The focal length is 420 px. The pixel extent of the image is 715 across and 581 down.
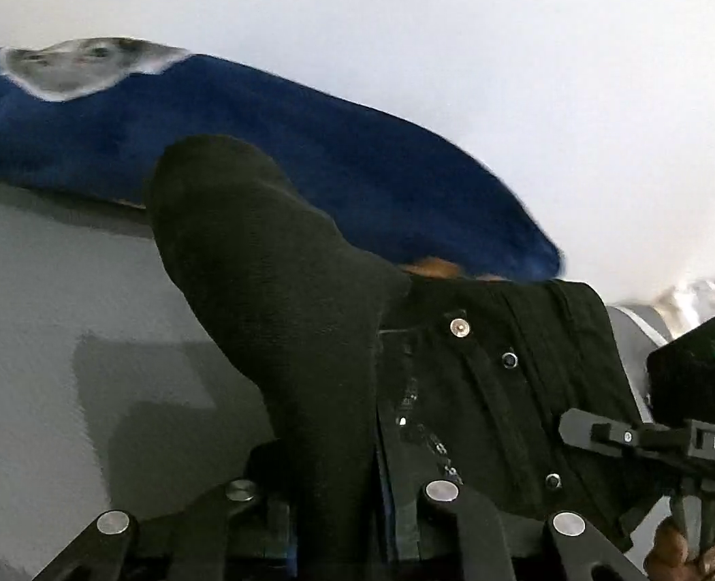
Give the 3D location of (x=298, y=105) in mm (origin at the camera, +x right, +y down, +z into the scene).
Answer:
(-40, -130, 273)

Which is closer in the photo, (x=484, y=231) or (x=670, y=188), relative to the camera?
(x=484, y=231)

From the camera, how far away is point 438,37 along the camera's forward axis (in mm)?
334

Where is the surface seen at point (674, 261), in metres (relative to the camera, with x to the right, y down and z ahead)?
(0.804, -0.076, 0.840)

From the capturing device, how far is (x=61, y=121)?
189 mm

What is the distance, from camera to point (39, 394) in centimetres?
16.2

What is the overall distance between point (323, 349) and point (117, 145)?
0.206 metres

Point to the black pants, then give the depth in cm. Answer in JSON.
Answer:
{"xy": [283, 274], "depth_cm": 10.5}

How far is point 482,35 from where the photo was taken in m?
0.341

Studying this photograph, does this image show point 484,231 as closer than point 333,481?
No

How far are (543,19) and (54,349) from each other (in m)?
0.496

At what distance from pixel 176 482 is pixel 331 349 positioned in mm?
138

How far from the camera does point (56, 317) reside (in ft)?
0.633

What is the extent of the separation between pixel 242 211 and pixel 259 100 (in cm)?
18.3

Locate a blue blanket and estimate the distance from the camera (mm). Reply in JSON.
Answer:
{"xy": [199, 124], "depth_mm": 235}

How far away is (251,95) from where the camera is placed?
0.829 feet

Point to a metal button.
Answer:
(458, 326)

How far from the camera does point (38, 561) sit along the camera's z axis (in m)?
0.112

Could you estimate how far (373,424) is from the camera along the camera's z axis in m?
0.096

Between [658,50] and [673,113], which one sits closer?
[658,50]
